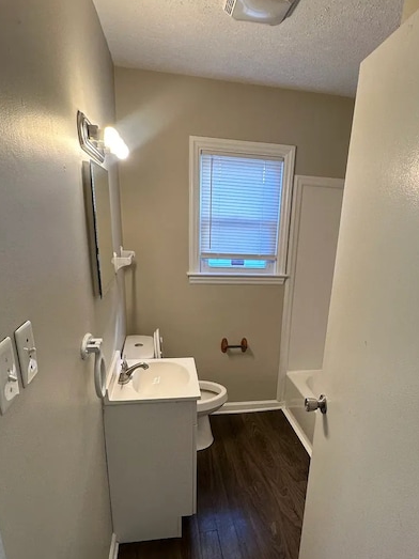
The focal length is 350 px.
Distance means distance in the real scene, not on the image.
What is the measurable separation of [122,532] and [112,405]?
70 cm

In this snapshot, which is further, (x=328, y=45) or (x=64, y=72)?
(x=328, y=45)

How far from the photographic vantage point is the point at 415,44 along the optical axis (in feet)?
2.62

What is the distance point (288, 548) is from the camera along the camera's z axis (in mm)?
1531

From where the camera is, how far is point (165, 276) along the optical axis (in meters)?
2.72

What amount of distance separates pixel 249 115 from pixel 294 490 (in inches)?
98.7

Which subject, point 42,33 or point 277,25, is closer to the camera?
point 42,33

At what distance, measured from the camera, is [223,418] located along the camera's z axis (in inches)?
111

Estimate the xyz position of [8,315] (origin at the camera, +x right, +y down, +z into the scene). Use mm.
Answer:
(-372, 79, 703)

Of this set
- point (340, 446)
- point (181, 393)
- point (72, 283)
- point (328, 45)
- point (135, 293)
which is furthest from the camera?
point (135, 293)

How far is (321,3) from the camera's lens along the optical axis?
1.67 meters

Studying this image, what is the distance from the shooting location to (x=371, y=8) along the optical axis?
167 centimetres

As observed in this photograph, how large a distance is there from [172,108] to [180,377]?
178cm

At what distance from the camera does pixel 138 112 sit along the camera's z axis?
2.57 metres

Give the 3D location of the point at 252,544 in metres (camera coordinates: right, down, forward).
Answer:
(0.22, 1.35, 1.57)

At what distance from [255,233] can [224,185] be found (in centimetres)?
41

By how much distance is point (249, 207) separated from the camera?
2.78 metres

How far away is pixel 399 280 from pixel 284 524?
1617mm

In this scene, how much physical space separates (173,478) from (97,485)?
1.31 feet

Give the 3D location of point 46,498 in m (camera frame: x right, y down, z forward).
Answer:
(-0.38, 0.52, 0.79)

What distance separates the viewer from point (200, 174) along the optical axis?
2.70 meters

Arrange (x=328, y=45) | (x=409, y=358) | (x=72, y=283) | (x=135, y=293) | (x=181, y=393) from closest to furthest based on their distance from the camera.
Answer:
(x=409, y=358)
(x=72, y=283)
(x=181, y=393)
(x=328, y=45)
(x=135, y=293)

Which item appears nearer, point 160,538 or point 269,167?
point 160,538
